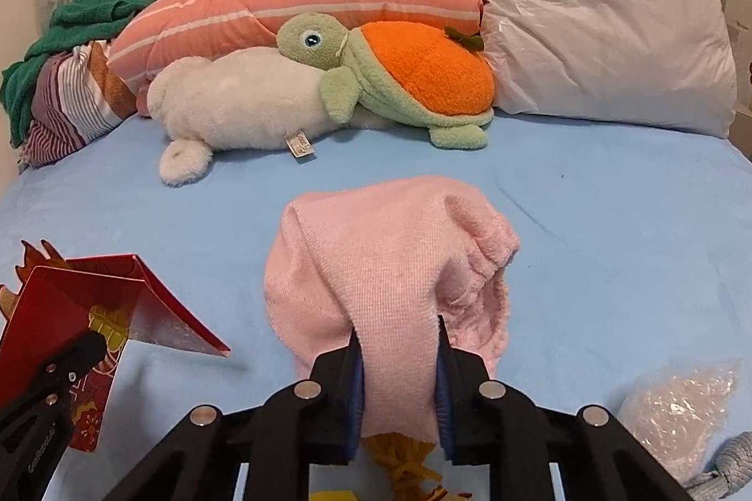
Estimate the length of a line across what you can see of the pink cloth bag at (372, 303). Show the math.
True size ~ 10.1 cm
Opposite edges: (263, 289), (506, 320)
Size in pixels = sqrt((506 - 263)**2 + (320 - 289)**2) = 245 px
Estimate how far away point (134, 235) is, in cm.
26.9
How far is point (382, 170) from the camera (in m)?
0.308
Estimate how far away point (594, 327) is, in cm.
19.2
